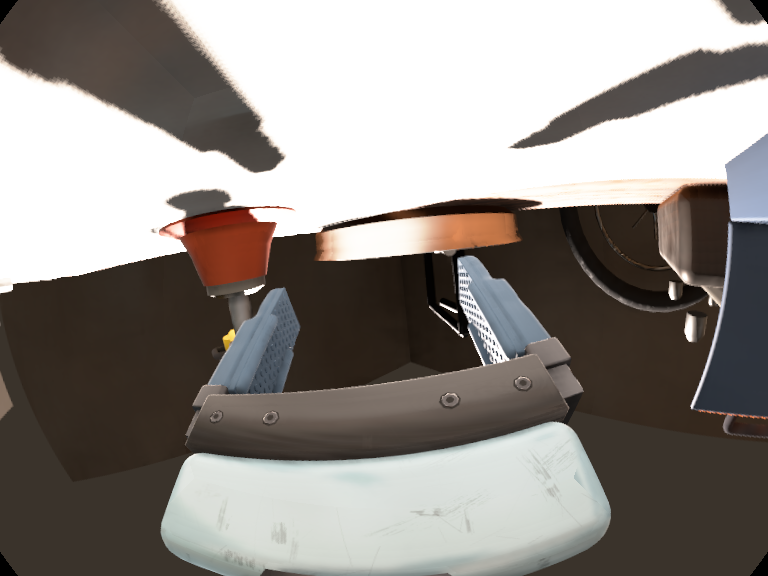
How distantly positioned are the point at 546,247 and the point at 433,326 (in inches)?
56.45

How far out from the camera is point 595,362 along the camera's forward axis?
161.4 centimetres

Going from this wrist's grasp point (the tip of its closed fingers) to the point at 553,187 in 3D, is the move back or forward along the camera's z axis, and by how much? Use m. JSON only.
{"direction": "forward", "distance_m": 0.084}

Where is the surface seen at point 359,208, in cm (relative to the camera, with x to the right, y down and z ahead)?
(-2.4, -7.9, 27.2)

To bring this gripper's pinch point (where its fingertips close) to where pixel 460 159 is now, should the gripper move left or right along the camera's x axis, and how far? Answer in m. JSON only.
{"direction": "right", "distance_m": 0.041}

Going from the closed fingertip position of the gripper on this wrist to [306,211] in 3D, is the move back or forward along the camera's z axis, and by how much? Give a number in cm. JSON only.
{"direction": "forward", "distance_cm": 8.3}

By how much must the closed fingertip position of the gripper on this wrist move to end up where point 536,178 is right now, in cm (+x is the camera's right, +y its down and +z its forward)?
(11.0, -7.9, 1.0)

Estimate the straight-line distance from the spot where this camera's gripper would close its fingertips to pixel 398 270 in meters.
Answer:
2.894

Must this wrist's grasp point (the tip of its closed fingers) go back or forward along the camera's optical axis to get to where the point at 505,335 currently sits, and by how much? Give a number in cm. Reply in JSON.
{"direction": "back", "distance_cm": 6.6}

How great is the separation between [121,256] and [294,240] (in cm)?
210.7

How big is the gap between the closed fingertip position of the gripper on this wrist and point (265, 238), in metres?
0.107

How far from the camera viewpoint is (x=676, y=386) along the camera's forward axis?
1089 millimetres

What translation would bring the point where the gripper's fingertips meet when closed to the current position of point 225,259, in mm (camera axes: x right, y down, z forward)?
(-108, -24, 26)

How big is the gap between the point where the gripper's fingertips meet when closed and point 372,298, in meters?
2.684

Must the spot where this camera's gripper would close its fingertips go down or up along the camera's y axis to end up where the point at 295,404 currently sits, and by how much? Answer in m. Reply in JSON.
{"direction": "down", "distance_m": 0.025}

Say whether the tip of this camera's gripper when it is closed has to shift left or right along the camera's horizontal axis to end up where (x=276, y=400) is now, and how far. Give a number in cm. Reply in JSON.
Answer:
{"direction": "left", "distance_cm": 2.2}

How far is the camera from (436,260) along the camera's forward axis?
8.724 ft

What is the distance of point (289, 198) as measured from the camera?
0.535 feet

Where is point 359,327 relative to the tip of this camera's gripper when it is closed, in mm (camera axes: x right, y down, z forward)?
(-237, 387, 2598)

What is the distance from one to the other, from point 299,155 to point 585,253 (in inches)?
67.91
